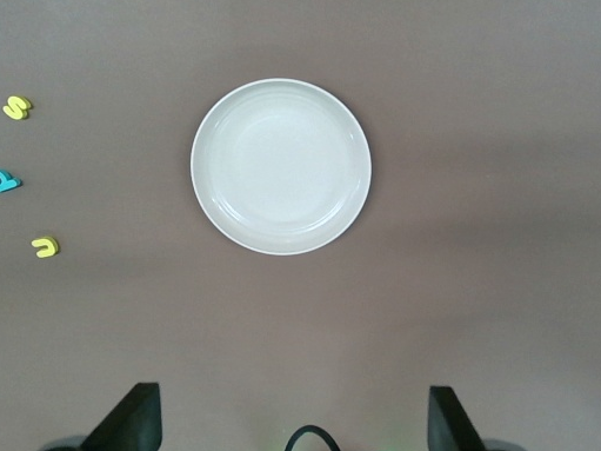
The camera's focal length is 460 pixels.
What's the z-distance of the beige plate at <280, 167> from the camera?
53 centimetres or so.
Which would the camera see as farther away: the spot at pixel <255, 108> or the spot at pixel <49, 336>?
The spot at pixel <49, 336> is deeper.
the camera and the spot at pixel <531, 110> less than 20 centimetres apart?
no
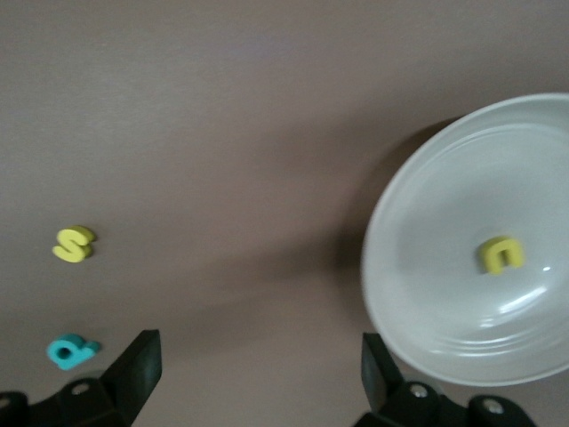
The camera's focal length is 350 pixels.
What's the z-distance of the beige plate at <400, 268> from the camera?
24 centimetres or so.
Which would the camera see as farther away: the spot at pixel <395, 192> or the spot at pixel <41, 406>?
The spot at pixel <395, 192> is deeper.
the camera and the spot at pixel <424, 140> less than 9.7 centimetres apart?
no
